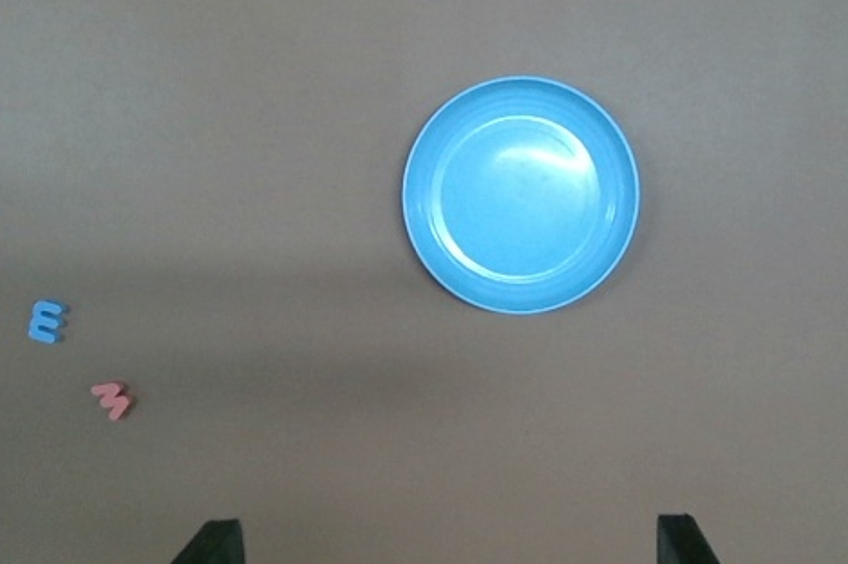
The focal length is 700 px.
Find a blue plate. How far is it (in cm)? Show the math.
Position in the image: (521, 183)
Opposite edges: (521, 76), (521, 313)
Size in pixels = 313 - 76 = 237 px
Actual size ≈ 19.7 cm
Distance from the camera = focal length · actual size / size in pixels = 700 · 19.7 / 237 = 58.2 cm
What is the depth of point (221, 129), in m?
0.60
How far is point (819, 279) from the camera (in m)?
0.61
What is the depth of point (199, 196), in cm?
60.7
